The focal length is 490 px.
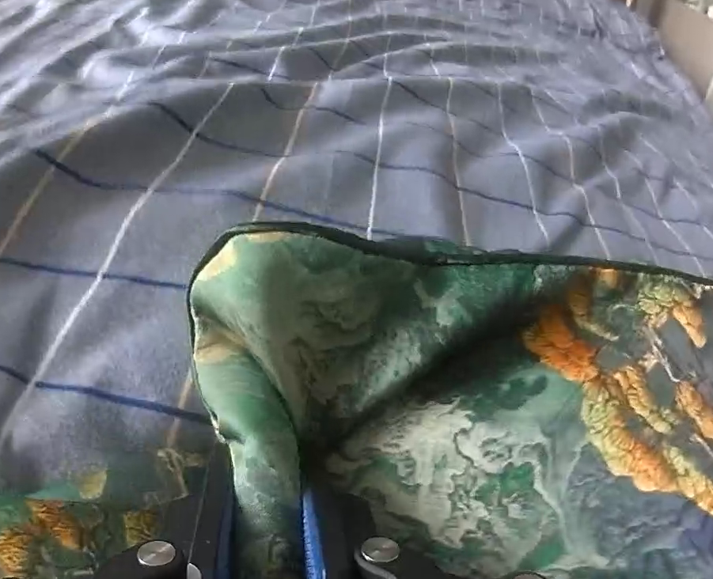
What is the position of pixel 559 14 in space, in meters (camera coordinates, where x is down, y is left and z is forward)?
(-0.642, -0.504, 0.954)

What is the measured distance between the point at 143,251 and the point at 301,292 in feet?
0.316

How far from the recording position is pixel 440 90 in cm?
36.1

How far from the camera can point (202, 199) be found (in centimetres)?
20.7

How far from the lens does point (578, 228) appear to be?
0.880 feet

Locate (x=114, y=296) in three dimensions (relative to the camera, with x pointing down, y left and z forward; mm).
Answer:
(1, 86, 160)

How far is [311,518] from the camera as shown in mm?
82

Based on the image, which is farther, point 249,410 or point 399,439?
point 399,439

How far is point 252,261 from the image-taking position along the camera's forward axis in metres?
0.108

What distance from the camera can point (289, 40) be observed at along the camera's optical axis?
1.338 feet

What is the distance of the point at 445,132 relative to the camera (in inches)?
12.07

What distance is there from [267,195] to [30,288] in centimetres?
11.0

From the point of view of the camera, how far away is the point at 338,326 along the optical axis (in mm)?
123

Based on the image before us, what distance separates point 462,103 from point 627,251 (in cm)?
17.0

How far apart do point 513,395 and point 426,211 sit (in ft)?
0.389

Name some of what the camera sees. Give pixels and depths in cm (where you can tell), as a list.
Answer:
- large green quilted garment (582, 395)
- bed (185, 126): 23.5 cm

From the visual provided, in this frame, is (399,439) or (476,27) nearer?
(399,439)

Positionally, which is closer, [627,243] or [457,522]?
[457,522]
